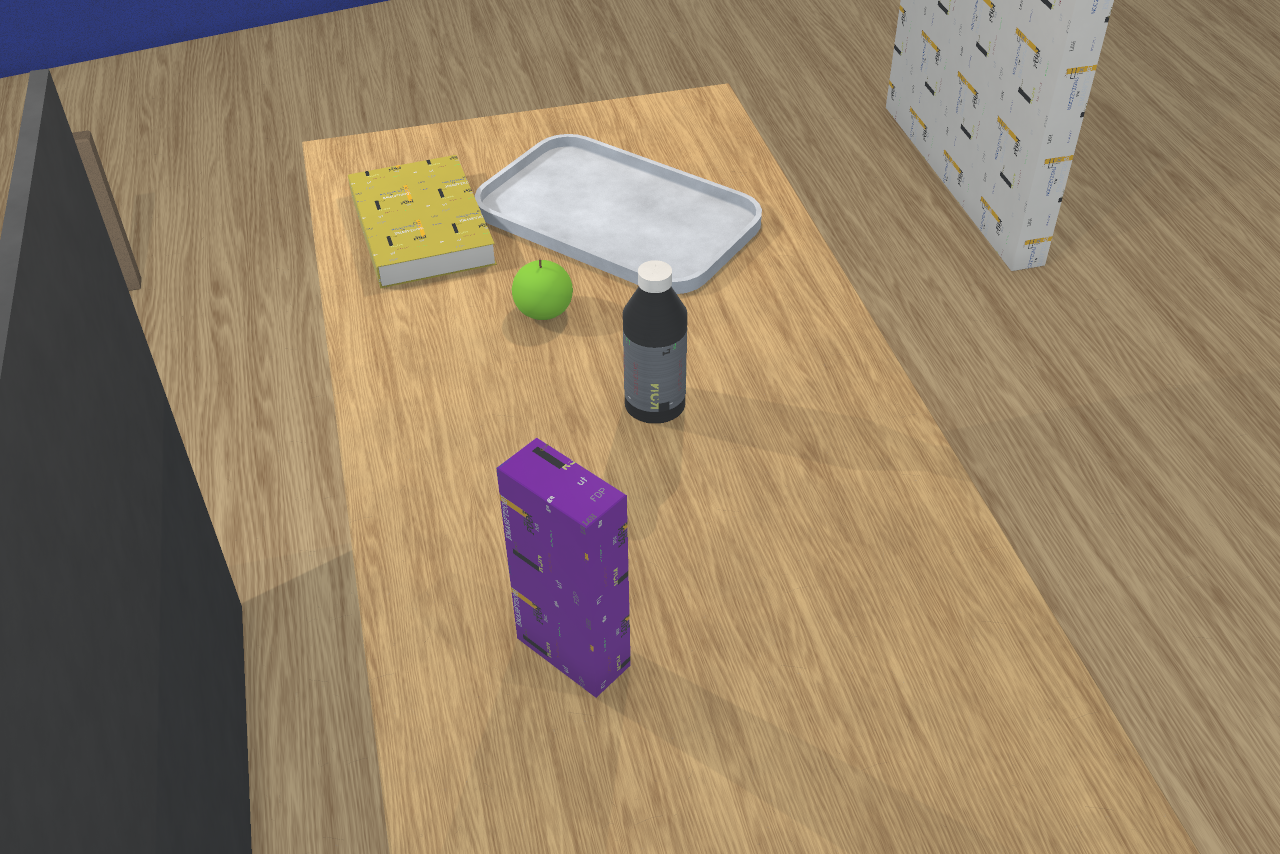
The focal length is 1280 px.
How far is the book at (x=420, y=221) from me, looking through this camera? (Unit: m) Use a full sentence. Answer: Looking through the camera, the book at (x=420, y=221) is about 1.40 metres away.
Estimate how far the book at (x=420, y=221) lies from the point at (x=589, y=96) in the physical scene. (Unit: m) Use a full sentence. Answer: The Euclidean distance from the point at (x=589, y=96) to the book at (x=420, y=221) measures 2.01 metres.
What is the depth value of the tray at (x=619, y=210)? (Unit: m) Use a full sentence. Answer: Judging by eye, the tray at (x=619, y=210) is 1.45 metres from the camera.
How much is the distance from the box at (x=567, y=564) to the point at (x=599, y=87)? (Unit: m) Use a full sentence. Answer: Measured point to point, the box at (x=567, y=564) and the point at (x=599, y=87) are 2.63 metres apart.
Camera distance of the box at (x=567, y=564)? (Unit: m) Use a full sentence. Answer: The estimated depth of the box at (x=567, y=564) from the camera is 0.90 metres.
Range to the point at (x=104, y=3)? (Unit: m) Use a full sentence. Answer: Relative to the camera, the point at (x=104, y=3) sits at a depth of 3.38 metres.
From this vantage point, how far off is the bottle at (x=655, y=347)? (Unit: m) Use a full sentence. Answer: Looking through the camera, the bottle at (x=655, y=347) is about 1.14 metres away.
